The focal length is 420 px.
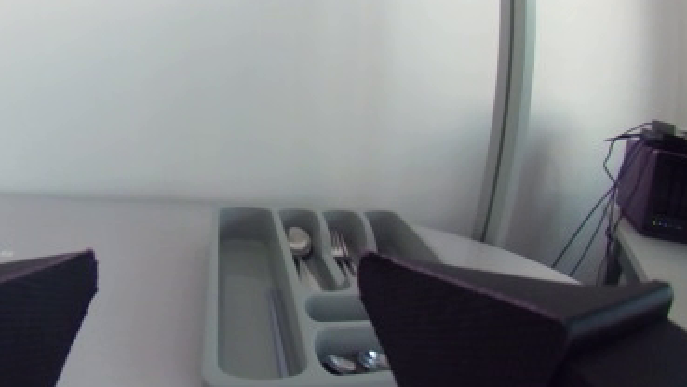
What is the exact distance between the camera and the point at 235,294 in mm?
467

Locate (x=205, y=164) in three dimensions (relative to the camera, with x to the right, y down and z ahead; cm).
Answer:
(-26.1, -5.4, 77.4)

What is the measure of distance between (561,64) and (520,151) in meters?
0.513

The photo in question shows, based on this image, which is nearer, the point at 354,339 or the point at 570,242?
the point at 354,339

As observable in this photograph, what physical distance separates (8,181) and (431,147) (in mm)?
901

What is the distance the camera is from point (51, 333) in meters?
0.067

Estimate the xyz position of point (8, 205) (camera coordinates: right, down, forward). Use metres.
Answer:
(-0.580, 0.035, 0.575)

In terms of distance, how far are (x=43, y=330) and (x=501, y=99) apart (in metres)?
0.758

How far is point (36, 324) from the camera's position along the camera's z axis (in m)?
0.061

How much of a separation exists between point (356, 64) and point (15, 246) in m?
0.694

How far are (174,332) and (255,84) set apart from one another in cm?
51.9

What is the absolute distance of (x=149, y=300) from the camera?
0.420 metres

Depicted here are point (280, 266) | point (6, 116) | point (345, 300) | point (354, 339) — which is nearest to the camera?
point (354, 339)

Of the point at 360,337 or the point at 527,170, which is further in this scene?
the point at 527,170

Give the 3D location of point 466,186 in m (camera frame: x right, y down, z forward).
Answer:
(0.303, -0.011, 1.010)

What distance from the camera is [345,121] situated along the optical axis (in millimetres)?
851

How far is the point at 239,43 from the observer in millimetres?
731

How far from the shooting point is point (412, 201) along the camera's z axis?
96.3 cm

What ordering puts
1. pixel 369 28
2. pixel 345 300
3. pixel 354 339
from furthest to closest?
1. pixel 369 28
2. pixel 345 300
3. pixel 354 339

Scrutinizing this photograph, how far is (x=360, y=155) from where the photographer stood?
883mm

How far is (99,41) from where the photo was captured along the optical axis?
63.6 centimetres

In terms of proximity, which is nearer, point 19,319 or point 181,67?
point 19,319

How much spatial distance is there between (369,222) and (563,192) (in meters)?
0.801
